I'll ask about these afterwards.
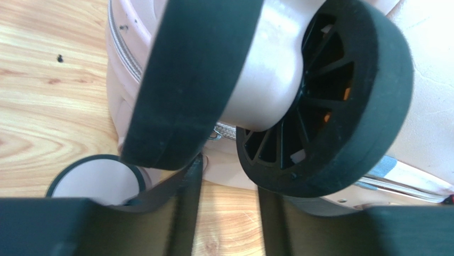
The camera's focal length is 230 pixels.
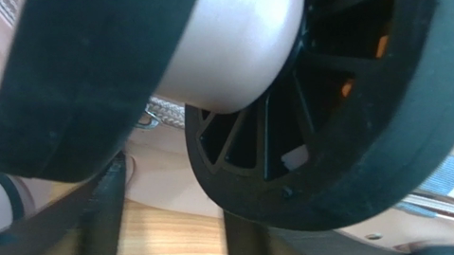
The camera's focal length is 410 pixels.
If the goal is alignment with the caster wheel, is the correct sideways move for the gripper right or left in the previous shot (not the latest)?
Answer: right
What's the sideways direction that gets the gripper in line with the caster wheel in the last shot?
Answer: right
